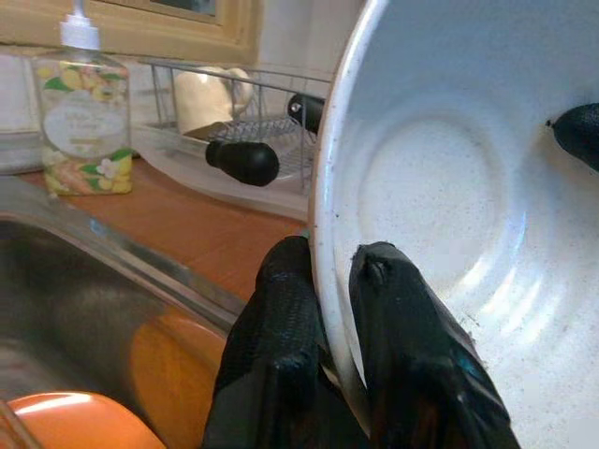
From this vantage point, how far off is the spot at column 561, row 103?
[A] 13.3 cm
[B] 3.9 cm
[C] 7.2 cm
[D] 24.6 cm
A
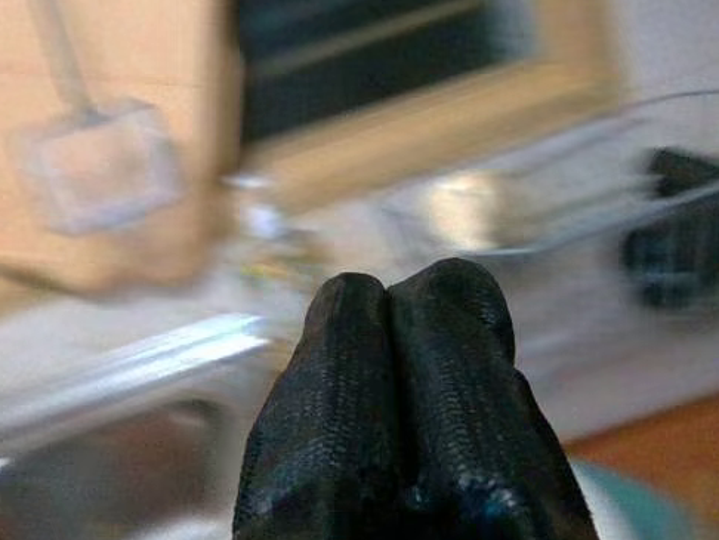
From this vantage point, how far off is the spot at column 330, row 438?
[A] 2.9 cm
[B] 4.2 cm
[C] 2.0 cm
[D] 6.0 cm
D
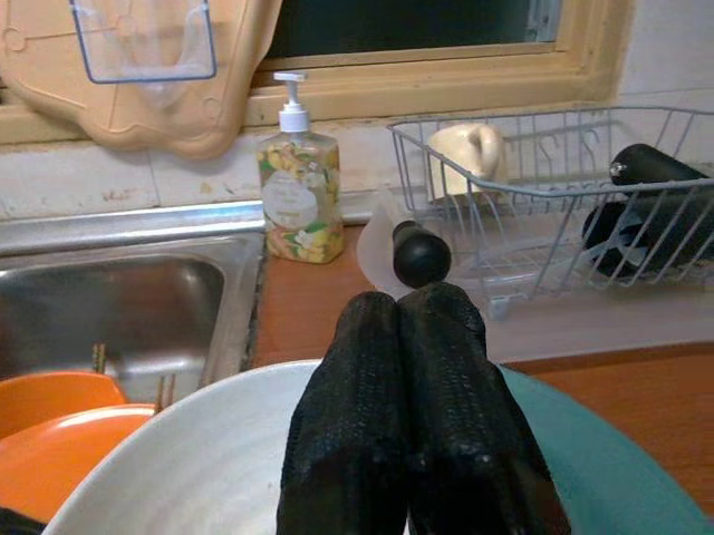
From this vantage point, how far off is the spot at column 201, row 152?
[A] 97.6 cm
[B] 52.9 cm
B
